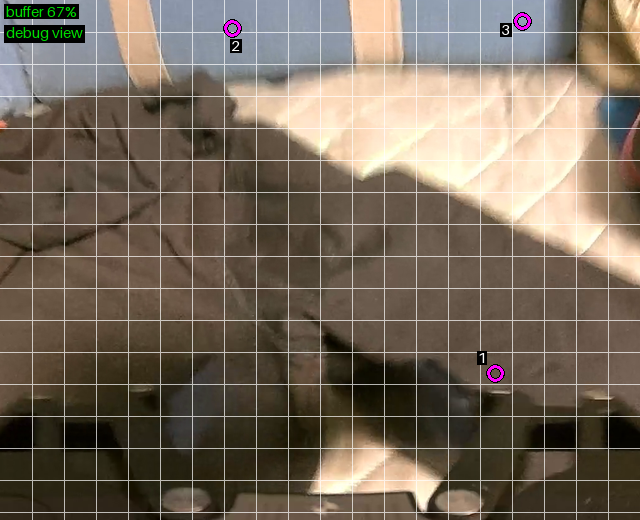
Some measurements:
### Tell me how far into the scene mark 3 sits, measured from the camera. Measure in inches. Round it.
13

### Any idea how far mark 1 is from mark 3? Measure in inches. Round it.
12

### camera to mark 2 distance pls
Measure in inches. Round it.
15

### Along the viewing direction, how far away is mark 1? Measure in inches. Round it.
8

